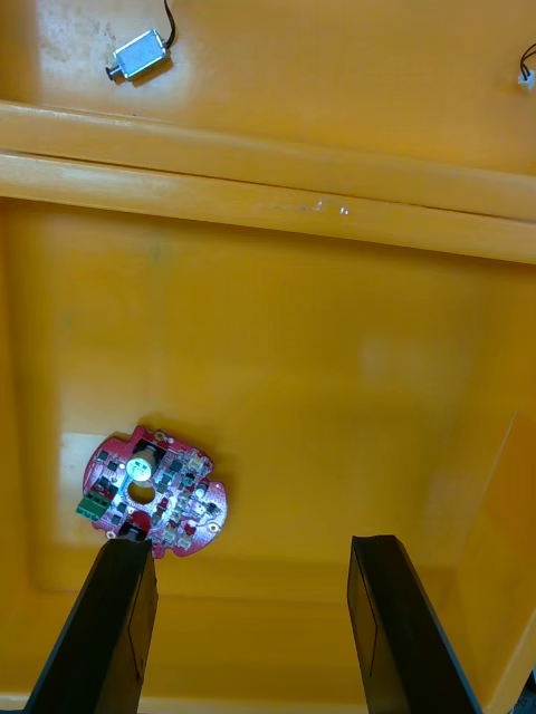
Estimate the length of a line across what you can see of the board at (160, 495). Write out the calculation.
True size ~ 9.2 cm
Endpoints: (87, 465), (225, 522)
Apparent size = sqrt((225 - 87)**2 + (522 - 465)**2) = 149 px
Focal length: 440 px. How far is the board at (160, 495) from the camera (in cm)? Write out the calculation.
Distance from the camera = focal length * true size / apparent size = 440 * 9.2 / 149 = 27.2 cm
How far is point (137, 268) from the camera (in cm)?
22.8
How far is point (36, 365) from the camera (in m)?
0.245
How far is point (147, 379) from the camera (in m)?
0.251
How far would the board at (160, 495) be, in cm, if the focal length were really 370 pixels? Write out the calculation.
Distance from the camera = focal length * true size / apparent size = 370 * 9.2 / 149 = 22.8 cm
